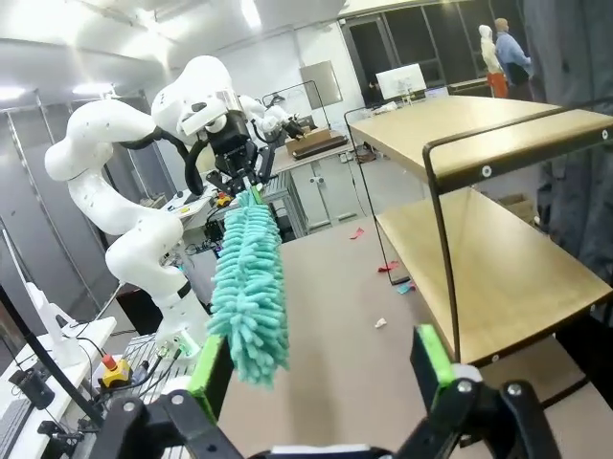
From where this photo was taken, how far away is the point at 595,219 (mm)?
Approx. 426 millimeters
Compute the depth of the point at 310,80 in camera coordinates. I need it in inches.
Approx. 218.7 inches
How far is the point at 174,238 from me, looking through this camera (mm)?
Approx. 904 millimeters
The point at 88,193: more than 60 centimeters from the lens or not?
Yes
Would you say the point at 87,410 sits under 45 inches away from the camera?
Yes
